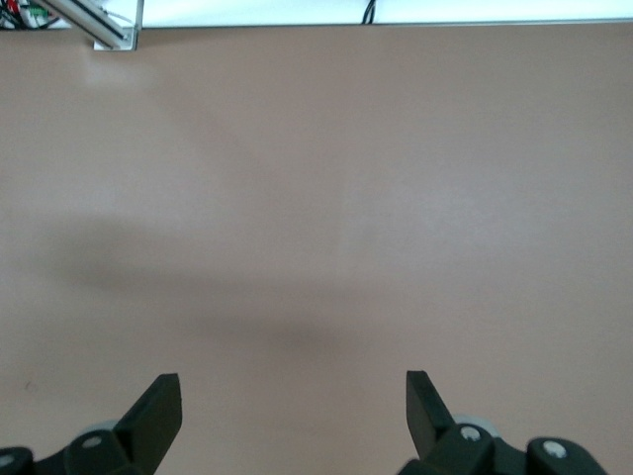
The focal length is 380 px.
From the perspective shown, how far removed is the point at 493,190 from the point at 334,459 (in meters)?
0.49

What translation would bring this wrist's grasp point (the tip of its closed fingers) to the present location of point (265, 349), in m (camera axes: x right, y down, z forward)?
(-0.079, 0.126, 0.477)

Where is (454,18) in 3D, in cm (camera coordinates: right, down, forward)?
(20.8, -33.9, 58.3)

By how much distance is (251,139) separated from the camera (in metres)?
0.65

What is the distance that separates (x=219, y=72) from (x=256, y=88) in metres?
0.08

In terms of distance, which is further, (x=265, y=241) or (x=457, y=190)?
(x=265, y=241)

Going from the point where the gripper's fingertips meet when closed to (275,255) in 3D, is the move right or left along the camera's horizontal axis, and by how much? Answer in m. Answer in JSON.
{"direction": "left", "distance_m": 0.062}

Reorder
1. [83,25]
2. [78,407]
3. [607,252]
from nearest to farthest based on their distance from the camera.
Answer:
[607,252] < [83,25] < [78,407]

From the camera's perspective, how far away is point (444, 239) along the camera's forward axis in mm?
586

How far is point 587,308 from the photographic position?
546 mm

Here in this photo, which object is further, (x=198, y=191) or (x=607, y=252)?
(x=198, y=191)

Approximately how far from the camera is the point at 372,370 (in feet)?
1.99

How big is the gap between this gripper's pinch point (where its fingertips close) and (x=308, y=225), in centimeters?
47.2

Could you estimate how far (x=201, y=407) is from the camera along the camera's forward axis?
0.66 m

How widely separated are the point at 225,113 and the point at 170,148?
0.388ft

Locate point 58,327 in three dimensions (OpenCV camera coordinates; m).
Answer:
(-0.496, 0.168, 0.722)

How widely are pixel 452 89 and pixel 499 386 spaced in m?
0.46

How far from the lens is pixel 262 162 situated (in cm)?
64.4

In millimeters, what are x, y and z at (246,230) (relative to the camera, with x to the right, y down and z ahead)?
(-122, -15, 649)

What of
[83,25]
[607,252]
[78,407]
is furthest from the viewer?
[78,407]

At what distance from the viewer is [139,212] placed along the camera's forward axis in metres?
0.69

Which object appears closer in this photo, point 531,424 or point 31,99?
point 531,424

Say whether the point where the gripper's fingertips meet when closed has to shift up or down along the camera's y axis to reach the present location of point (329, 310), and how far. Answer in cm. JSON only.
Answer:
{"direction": "down", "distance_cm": 5.5}

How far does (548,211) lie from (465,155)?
14.4 cm

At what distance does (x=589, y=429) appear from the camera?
0.55 meters

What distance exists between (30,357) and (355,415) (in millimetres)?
633

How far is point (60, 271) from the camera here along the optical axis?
72.2 centimetres
